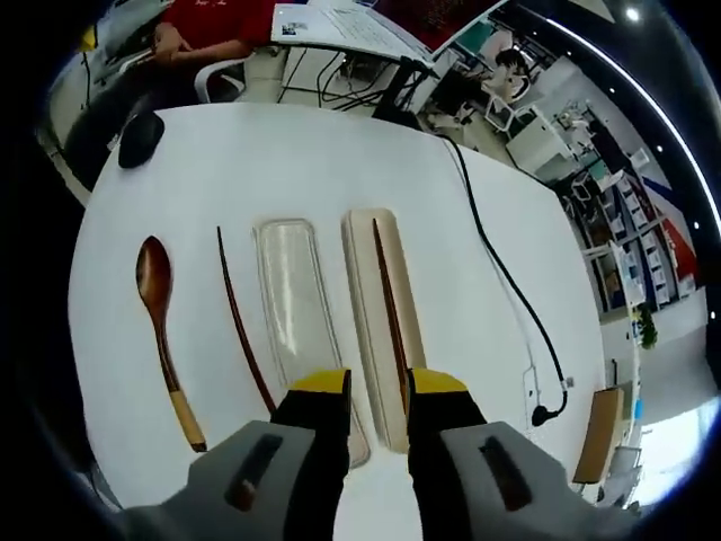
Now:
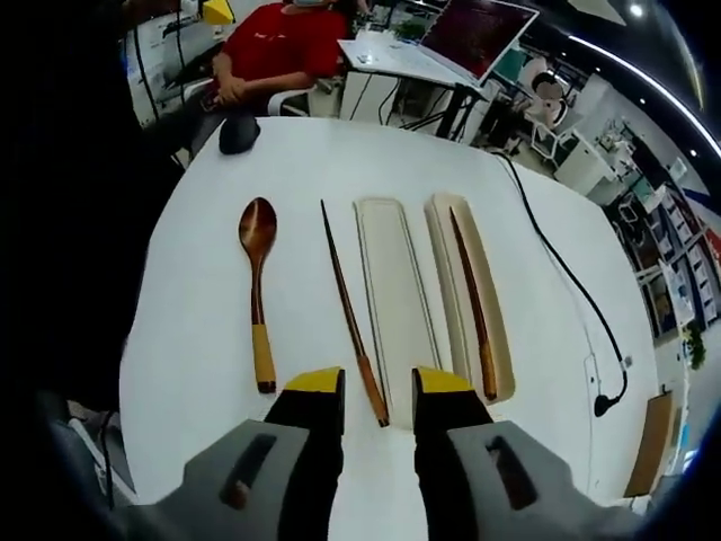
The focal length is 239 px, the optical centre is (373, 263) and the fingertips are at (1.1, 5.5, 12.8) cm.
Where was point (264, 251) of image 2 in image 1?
[162, 307]
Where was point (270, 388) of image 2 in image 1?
[202, 449]
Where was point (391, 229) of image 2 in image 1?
[297, 256]
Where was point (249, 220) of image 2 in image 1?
[143, 267]
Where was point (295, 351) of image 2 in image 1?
[213, 411]
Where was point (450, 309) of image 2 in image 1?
[363, 342]
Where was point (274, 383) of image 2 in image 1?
[204, 445]
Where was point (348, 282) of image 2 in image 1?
[247, 328]
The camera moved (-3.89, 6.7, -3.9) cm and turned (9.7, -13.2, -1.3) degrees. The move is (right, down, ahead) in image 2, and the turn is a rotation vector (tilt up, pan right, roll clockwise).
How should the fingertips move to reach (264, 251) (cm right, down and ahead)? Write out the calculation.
Same point in image 1: (162, 307)
Lens distortion: too large to triangulate
Depth ~ 20.5 cm
Right of the camera ~ -10.1 cm
Down from the camera ~ -1.0 cm
From the fingertips = (right, down, depth) - fingertips = (-10.1, -1.0, 20.5) - (1.1, 5.5, 12.8) = (-11.2, -6.5, 7.7) cm
Would closing now pinch that exact spot? no
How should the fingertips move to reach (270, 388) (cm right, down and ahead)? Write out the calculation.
Same point in image 1: (202, 449)
Lens distortion: too large to triangulate
Depth ~ 14.9 cm
Right of the camera ~ -7.7 cm
Down from the camera ~ 9.4 cm
From the fingertips = (right, down, depth) - fingertips = (-7.7, 9.4, 14.9) - (1.1, 5.5, 12.8) = (-8.8, 3.9, 2.1) cm
Would closing now pinch that exact spot? no
